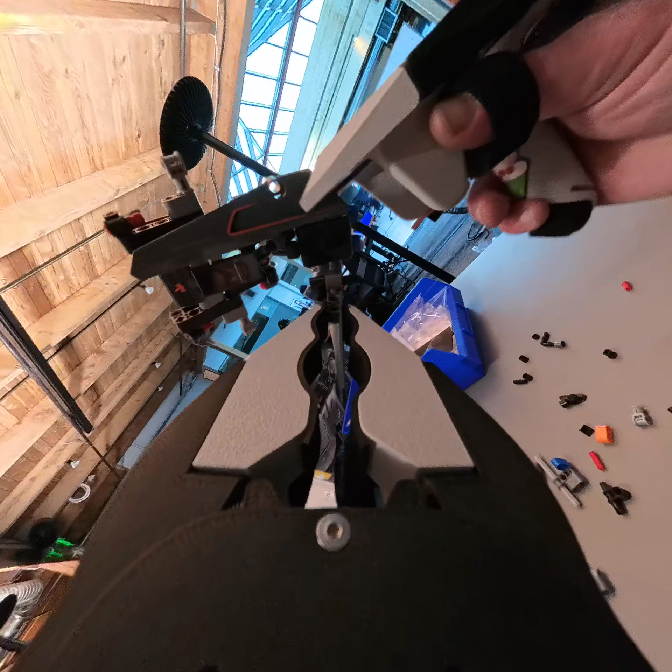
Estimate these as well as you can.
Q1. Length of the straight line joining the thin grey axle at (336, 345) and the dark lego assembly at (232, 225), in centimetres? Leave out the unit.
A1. 7.7

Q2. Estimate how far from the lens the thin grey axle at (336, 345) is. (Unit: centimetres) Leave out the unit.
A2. 14.6

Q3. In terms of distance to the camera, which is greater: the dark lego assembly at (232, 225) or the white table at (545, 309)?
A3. white table

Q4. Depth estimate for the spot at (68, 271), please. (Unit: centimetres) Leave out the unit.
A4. 308.7

